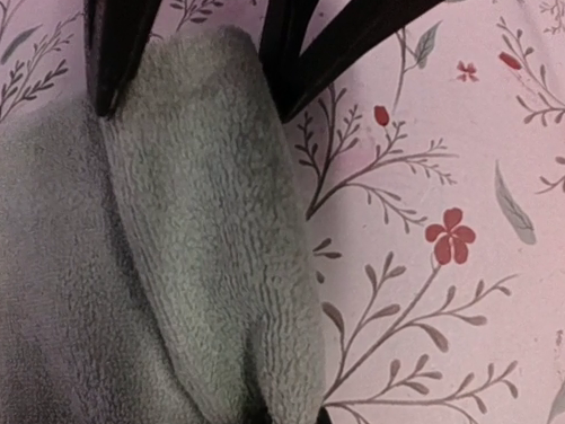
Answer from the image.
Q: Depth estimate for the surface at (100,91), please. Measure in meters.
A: 0.075
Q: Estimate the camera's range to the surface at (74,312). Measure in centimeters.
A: 9.8
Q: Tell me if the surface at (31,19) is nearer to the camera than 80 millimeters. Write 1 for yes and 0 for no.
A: 0
